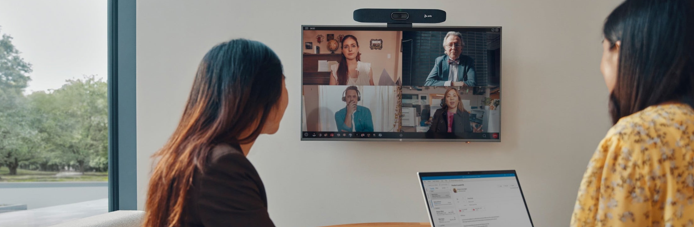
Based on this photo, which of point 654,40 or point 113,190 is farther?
point 113,190

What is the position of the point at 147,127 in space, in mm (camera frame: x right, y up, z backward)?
(-1197, -82, -2779)

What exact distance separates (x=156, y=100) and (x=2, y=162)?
0.80 meters

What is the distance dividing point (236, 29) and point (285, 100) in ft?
5.21

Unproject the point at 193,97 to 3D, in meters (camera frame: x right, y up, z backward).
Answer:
(-0.38, 0.04, -1.16)

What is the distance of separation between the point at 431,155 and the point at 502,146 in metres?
0.43

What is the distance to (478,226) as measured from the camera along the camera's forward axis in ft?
4.80

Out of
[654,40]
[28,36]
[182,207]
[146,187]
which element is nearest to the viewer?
[654,40]

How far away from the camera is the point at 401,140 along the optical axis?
8.43 feet

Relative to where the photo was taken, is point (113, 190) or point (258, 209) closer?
point (258, 209)

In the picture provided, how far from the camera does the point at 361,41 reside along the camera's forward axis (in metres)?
2.55

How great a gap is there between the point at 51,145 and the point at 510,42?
2611mm

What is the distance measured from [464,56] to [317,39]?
0.82 meters

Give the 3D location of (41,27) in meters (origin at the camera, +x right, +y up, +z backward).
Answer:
(-1.56, 0.44, -2.37)

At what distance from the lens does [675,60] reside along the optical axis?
83cm

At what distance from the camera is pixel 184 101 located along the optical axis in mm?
2790

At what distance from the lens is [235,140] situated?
1.12m

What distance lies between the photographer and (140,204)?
2789mm

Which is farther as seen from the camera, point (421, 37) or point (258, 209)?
point (421, 37)

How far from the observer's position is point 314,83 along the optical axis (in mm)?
2571

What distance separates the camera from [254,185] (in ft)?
3.52

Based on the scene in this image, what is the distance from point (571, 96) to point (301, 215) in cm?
175

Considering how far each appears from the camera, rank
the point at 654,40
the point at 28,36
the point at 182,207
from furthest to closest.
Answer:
the point at 28,36 → the point at 182,207 → the point at 654,40
